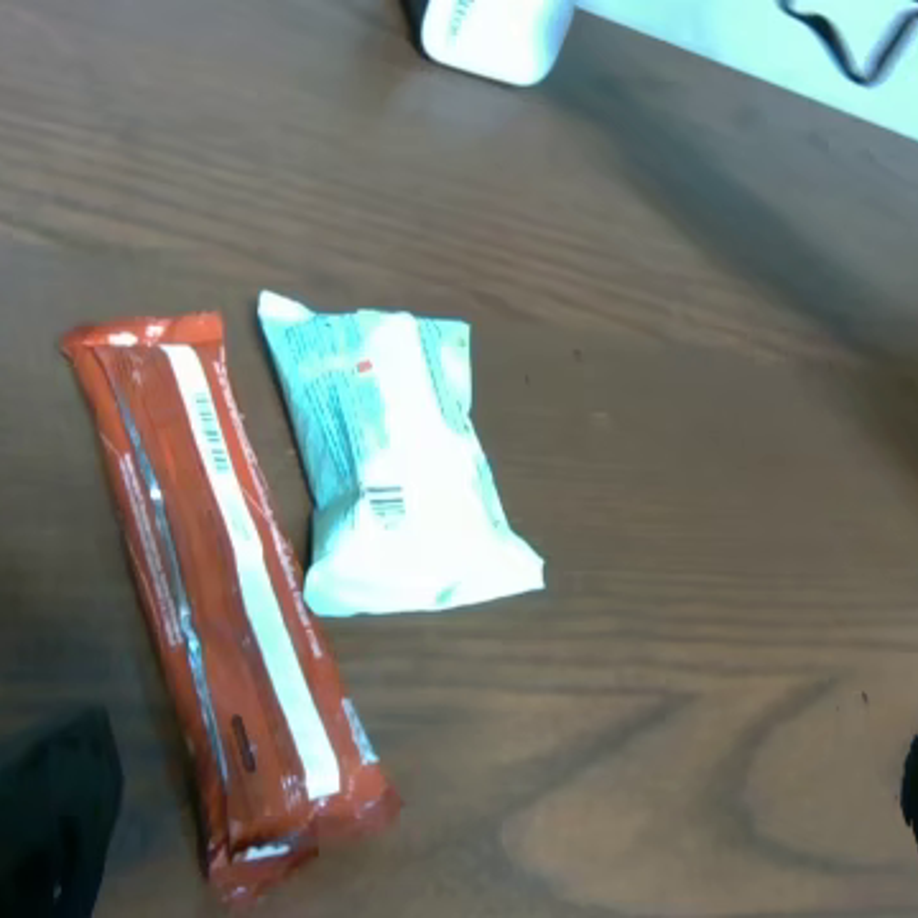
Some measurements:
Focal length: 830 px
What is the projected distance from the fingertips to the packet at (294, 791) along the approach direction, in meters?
0.080 m
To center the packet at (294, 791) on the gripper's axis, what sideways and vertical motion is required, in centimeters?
left by 5.3 cm, down by 9.5 cm
